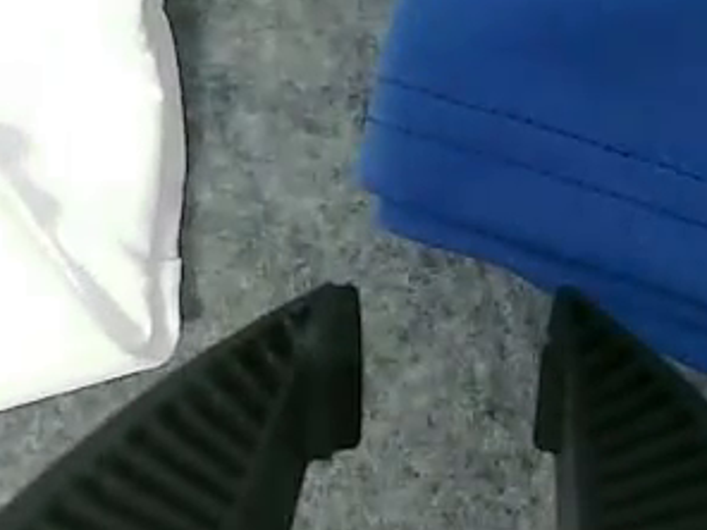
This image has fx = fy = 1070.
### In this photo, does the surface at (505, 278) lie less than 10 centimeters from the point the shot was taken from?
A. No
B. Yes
A. No

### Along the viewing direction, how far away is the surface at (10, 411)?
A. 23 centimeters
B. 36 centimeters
A. 23 centimeters

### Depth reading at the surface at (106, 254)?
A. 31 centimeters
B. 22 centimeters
B. 22 centimeters

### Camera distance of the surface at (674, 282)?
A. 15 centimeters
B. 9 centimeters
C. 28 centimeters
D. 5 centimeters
A. 15 centimeters

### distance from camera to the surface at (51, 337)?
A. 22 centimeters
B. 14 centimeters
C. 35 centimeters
A. 22 centimeters

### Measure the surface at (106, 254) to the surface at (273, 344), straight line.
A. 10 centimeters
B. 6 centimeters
A. 10 centimeters

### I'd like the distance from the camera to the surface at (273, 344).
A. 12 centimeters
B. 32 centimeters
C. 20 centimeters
A. 12 centimeters

